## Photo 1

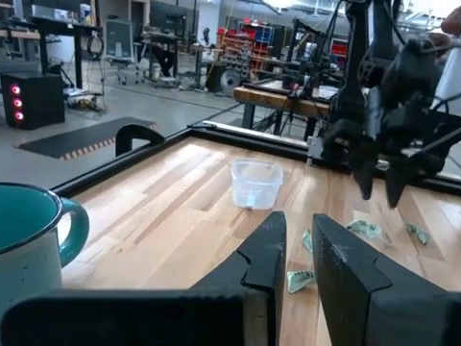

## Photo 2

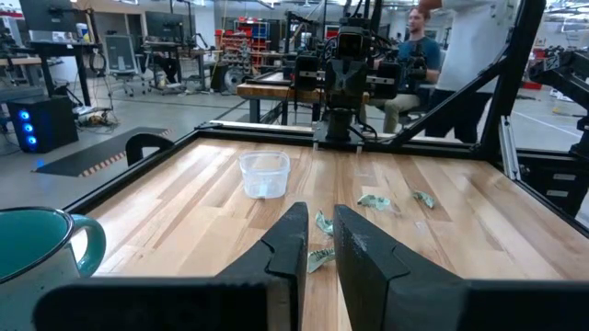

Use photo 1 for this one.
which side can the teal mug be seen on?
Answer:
Left.
